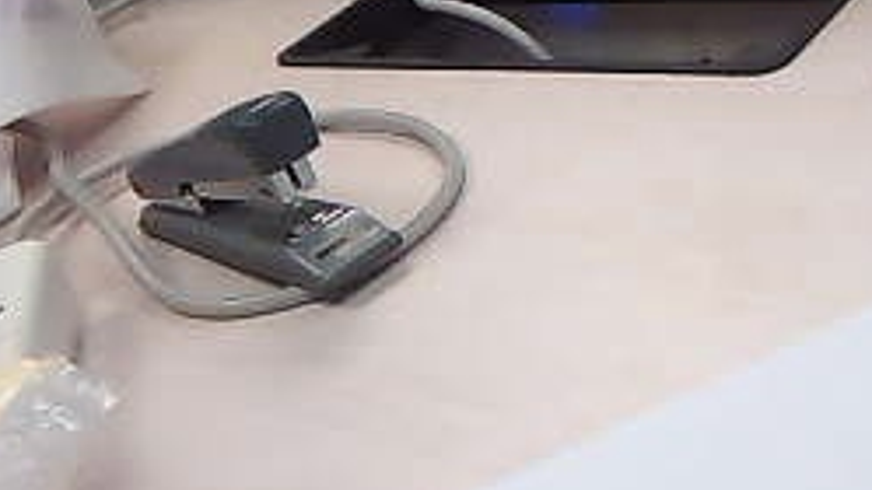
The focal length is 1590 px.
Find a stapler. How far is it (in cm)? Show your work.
Pixel: (225, 190)
Edges: (196, 129), (317, 297)
Apparent size = √((317 - 196)² + (297 - 129)²) = 207 px
Actual size ≈ 7.0 cm
Distance from the camera = focal length · actual size / apparent size = 1590 · 7.0 / 207 = 53.8 cm
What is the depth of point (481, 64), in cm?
65.3
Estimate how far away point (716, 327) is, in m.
0.434
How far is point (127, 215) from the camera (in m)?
0.619
